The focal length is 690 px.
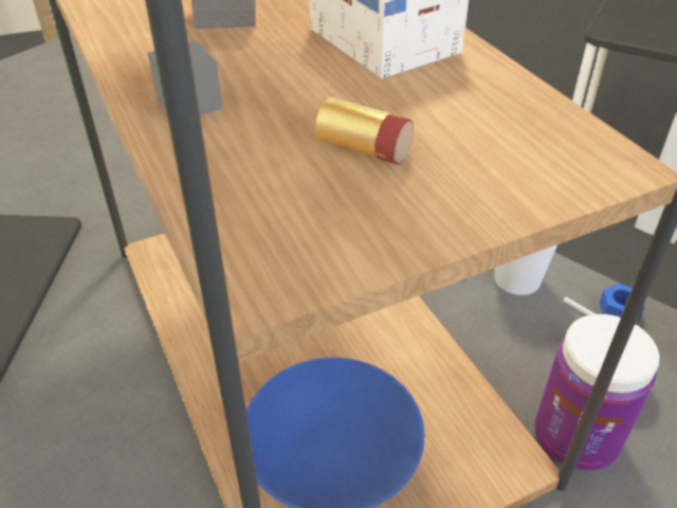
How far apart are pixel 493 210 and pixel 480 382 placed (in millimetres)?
341

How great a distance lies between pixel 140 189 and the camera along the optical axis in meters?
0.918

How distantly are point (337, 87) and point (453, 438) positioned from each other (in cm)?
33.4

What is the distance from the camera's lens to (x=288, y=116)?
43.1cm

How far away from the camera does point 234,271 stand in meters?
0.328

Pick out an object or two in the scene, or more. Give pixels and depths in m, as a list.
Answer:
- jar (579, 382): 0.548 m
- battery (364, 130): 0.381 m
- bowl (334, 434): 0.618 m

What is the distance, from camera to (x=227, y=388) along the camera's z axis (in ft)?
1.009

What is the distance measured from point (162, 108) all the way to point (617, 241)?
6.089 ft

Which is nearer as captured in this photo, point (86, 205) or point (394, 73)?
point (394, 73)

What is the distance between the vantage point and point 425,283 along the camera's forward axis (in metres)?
0.333

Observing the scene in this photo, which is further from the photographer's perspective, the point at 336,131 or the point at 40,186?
the point at 40,186

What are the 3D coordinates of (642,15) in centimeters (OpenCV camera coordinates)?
(93.2, -73.1, 212.4)

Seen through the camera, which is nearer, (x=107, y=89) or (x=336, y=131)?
(x=336, y=131)

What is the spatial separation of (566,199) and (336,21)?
0.713 feet

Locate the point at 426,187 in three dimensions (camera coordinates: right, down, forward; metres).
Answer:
(0.048, -0.036, 0.376)

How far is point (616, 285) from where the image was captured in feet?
2.475

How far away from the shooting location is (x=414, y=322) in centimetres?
72.3

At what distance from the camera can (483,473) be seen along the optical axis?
0.593 meters
